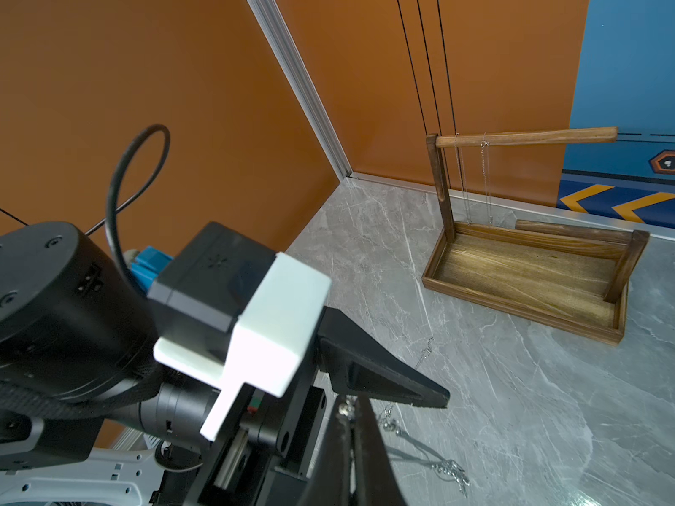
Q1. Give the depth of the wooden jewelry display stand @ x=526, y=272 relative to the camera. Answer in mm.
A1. around 515 mm

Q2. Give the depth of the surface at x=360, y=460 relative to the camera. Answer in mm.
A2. around 67 mm

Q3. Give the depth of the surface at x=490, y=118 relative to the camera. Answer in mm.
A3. around 539 mm

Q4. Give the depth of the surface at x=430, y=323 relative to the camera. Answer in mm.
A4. around 544 mm

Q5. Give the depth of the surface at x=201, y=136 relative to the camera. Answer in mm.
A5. around 666 mm

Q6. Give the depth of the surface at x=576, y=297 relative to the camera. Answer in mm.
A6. around 456 mm

